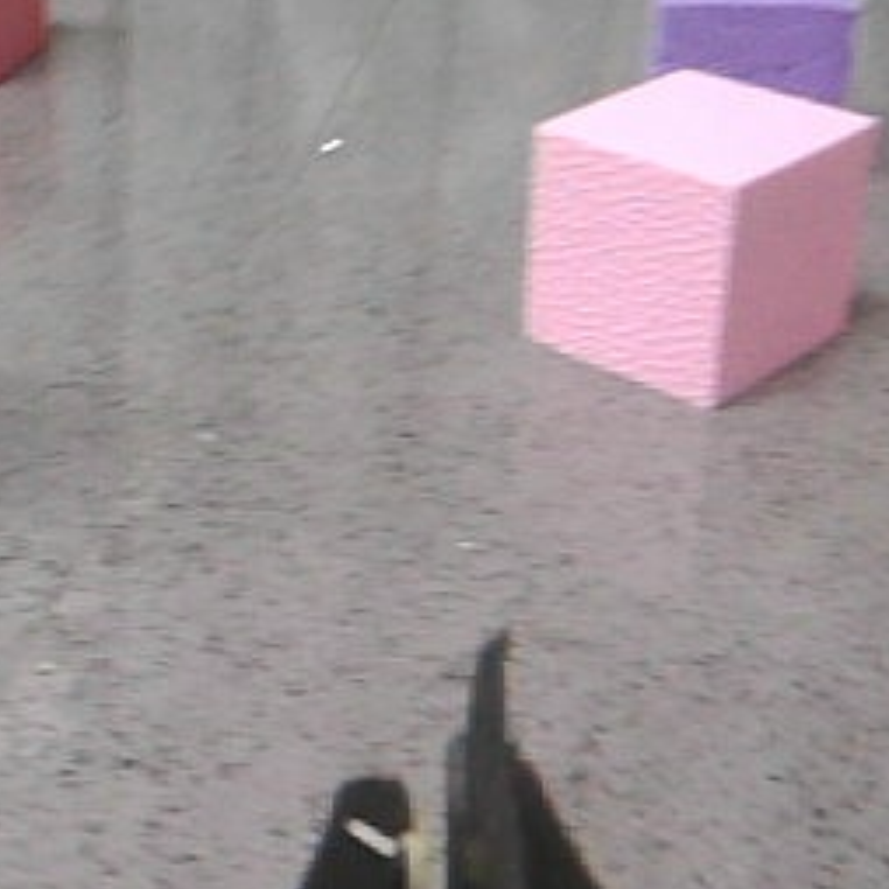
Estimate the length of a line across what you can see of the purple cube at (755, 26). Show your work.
Physical size ≈ 5.9 cm
Endpoints: (657, 20), (853, 33)
Size in the image = √((853 - 657)² + (33 - 20)²) = 196 px
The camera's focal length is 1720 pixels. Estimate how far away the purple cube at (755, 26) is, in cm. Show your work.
Depth = focal length · physical size / size in the image = 1720 · 5.9 / 196 = 51.8 cm
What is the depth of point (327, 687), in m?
0.327
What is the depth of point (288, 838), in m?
0.291
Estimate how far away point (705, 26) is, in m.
0.527
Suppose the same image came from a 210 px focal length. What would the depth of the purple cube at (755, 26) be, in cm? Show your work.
Depth = focal length · physical size / size in the image = 210 · 5.9 / 196 = 6.3 cm
